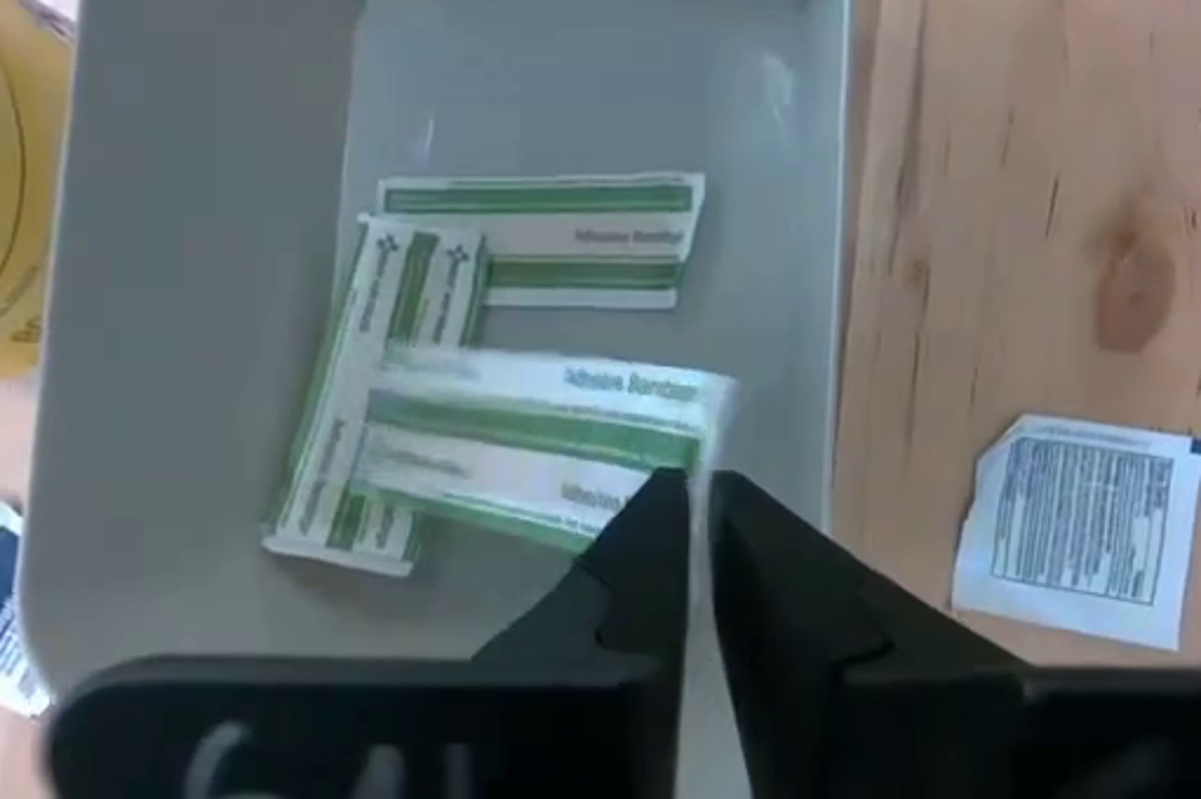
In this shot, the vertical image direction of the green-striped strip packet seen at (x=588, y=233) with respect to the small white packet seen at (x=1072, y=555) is up.
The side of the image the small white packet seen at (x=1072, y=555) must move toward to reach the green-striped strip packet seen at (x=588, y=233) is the left.
